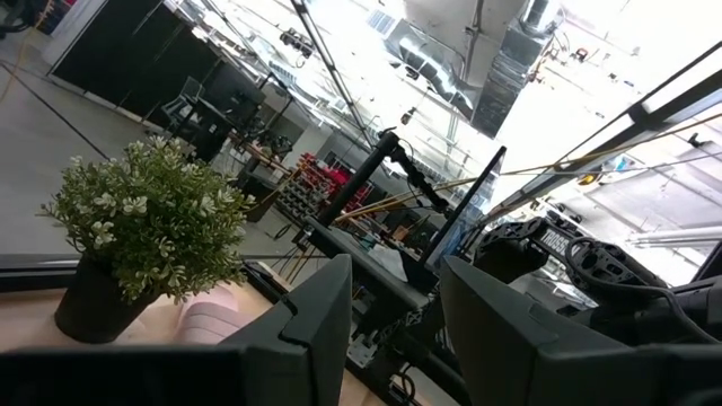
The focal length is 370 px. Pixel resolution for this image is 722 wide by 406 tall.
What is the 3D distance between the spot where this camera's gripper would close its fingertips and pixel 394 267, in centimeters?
133.8

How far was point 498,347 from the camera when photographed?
0.07 metres

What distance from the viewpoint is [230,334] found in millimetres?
461

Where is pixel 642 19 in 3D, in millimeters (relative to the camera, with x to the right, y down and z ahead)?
(1667, -1121, 2162)

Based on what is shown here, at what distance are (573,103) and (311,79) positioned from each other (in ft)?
9.89

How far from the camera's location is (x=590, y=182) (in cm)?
379.7

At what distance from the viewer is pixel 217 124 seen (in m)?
3.95

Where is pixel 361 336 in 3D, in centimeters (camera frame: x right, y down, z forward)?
(-0.6, 32.5, 91.2)

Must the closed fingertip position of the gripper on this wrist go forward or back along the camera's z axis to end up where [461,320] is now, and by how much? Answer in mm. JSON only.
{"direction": "back", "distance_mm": 23}

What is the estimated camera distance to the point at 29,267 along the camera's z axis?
15.20 inches

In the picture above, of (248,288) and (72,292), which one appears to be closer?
(72,292)

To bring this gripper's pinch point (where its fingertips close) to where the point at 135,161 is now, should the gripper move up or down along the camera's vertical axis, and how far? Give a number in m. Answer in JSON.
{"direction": "up", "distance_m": 0.063}

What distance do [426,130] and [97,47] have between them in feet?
12.11

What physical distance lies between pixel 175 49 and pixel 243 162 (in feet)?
4.66

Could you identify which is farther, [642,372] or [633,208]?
[633,208]

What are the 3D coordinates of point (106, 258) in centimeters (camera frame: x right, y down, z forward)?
(-23.7, 4.8, 33.3)

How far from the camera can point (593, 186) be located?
3.82 m

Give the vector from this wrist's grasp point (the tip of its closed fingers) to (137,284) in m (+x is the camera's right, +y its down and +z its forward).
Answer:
(-0.211, 0.050, 0.210)

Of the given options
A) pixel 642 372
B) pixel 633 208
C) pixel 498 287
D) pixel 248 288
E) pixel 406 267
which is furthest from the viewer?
pixel 633 208

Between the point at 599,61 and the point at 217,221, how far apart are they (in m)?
3.04

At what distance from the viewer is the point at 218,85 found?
426.0 cm

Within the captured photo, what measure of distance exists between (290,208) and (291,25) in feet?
7.38

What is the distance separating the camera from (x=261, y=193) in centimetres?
444.1

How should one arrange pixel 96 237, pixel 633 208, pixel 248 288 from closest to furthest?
pixel 96 237 < pixel 248 288 < pixel 633 208

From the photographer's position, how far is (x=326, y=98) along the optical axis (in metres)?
4.73

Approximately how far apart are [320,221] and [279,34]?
3.93 metres

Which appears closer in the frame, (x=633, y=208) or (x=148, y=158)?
(x=148, y=158)
